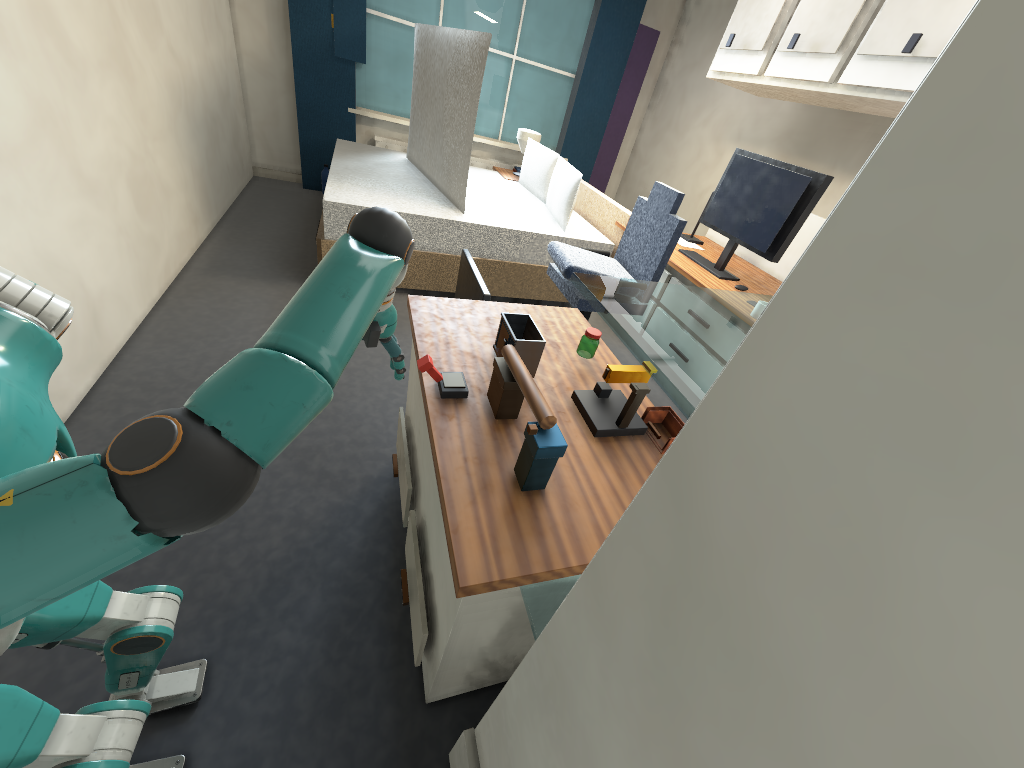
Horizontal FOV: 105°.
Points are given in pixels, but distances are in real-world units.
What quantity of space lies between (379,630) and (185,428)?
1280 mm

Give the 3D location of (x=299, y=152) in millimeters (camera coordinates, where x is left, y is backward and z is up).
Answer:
(2335, -4346, 2544)

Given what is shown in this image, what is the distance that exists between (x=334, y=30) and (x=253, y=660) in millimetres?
4850

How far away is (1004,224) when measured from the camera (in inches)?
6.35

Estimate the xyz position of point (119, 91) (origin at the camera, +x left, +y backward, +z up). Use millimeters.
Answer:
(1918, -1933, 1430)

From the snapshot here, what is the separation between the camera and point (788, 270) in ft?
9.573

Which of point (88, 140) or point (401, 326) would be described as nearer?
point (88, 140)

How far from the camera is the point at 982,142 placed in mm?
167

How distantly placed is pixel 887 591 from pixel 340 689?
1398 millimetres

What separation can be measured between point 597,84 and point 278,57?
130.77 inches

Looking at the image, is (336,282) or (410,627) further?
(410,627)

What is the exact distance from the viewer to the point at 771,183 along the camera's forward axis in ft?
7.651

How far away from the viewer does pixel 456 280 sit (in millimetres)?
3092

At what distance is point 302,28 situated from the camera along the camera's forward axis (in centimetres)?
359.6

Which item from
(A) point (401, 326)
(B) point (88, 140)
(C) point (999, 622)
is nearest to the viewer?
(C) point (999, 622)

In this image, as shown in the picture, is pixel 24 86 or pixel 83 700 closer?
pixel 83 700

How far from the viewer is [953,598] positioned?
0.175 m

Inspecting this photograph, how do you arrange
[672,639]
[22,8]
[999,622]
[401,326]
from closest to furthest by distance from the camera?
[999,622], [672,639], [22,8], [401,326]

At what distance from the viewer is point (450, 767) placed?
3.370ft

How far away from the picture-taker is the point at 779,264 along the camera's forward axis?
9.779ft

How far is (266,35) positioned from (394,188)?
2320 mm

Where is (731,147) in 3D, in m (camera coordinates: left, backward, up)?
(-2.156, -3.884, 2.323)

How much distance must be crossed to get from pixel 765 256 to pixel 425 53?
10.022 feet
